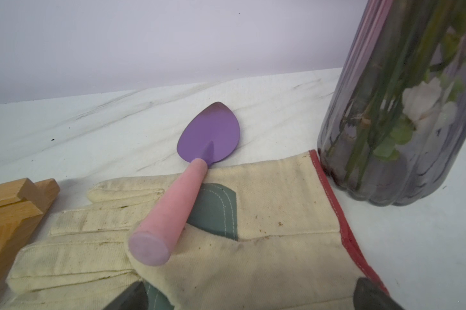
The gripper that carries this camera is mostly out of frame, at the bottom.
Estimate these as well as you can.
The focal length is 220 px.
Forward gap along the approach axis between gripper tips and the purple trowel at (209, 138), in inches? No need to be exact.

7 inches from the fingertips.

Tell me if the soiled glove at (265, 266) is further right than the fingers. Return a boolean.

True

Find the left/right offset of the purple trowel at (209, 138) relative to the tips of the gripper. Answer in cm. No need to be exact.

I'd say 5 centimetres left.

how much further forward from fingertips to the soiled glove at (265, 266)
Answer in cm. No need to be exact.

Still 4 centimetres.

